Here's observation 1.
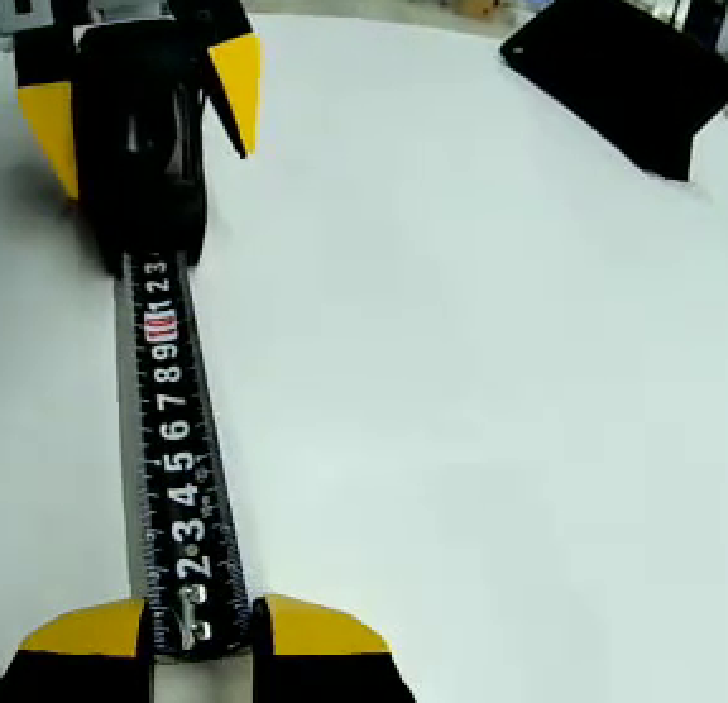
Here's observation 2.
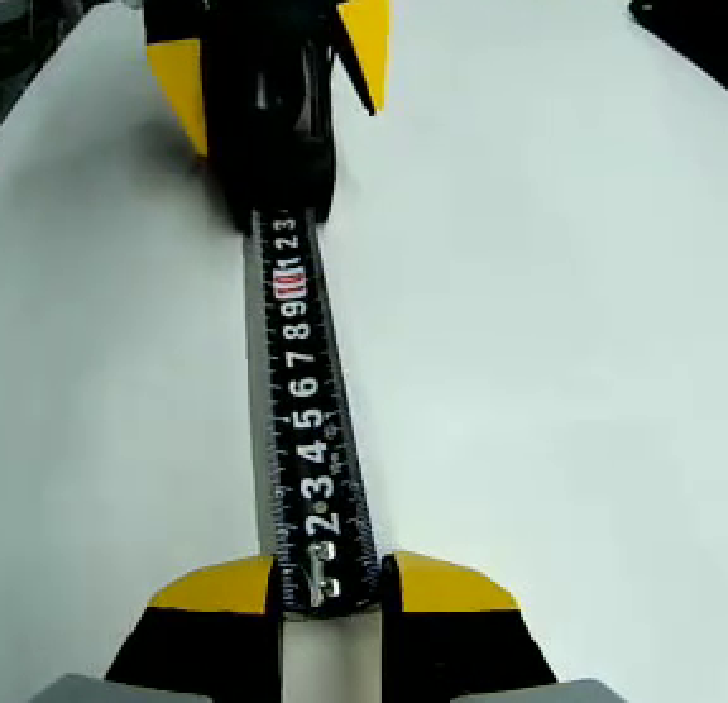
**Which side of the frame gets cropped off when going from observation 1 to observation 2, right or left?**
right

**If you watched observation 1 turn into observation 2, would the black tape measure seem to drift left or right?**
right

